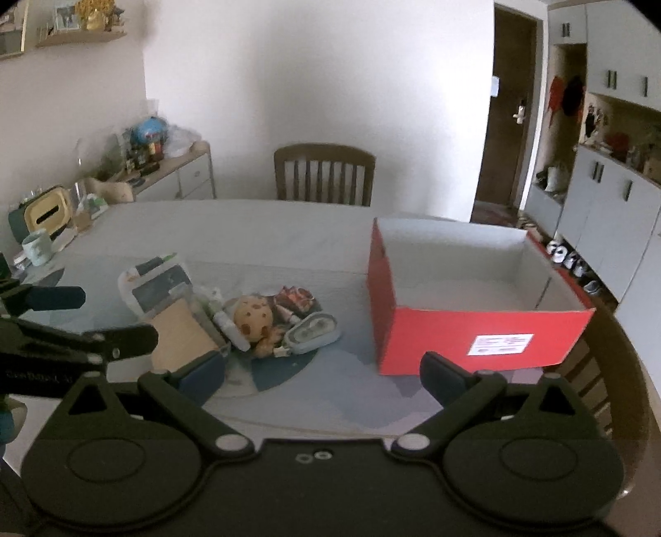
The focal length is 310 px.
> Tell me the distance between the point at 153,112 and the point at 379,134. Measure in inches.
44.5 inches
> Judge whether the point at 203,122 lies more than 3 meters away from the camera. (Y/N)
N
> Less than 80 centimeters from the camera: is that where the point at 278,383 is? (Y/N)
Y
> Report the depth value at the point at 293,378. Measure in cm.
35.0 centimeters
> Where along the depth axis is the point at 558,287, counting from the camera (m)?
0.354 meters
